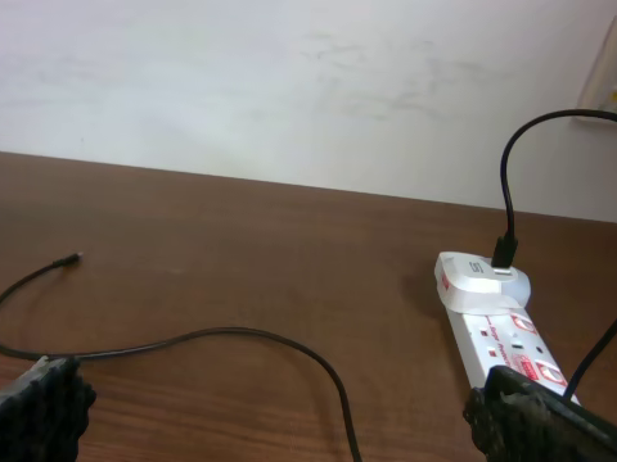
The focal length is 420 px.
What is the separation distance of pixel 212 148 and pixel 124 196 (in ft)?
0.483

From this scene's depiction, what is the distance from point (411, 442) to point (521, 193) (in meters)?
0.462

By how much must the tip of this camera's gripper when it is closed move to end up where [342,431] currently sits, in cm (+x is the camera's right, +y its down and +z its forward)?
(2.8, 9.9, 18.4)

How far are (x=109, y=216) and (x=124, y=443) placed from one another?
31.1 centimetres

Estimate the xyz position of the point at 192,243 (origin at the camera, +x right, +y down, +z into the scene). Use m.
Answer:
(-0.130, 0.014, 0.458)

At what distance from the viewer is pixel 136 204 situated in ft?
1.714

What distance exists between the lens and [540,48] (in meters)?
0.526

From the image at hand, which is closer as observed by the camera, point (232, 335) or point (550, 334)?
point (232, 335)

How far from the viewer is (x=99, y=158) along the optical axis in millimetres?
625

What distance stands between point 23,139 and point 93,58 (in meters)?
0.182

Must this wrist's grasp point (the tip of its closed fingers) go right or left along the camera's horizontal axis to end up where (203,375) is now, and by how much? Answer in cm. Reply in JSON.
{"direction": "left", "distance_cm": 7.2}

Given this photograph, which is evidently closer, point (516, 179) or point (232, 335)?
point (232, 335)

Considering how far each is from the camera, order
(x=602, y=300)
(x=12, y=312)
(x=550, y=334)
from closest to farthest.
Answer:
1. (x=12, y=312)
2. (x=550, y=334)
3. (x=602, y=300)

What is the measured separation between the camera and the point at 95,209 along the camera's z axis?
1.641 ft

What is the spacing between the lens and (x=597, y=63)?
20.81 inches

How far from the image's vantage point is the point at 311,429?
0.277m

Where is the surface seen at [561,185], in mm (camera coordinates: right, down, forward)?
(360, -65, 613)

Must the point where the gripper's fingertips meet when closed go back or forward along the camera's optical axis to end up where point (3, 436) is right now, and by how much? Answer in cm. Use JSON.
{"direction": "back", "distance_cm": 2.9}

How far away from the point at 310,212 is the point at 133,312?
0.275 meters

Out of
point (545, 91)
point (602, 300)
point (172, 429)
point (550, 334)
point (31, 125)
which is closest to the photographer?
point (172, 429)

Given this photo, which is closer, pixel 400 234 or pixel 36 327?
pixel 36 327

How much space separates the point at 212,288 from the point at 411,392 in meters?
0.197

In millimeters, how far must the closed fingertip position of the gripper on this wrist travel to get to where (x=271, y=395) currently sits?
219

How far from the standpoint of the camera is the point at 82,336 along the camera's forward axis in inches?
12.60

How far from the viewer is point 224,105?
1.898ft

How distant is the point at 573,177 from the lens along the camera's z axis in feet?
1.989

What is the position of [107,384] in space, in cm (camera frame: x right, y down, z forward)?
(-14.2, 10.8, 28.5)
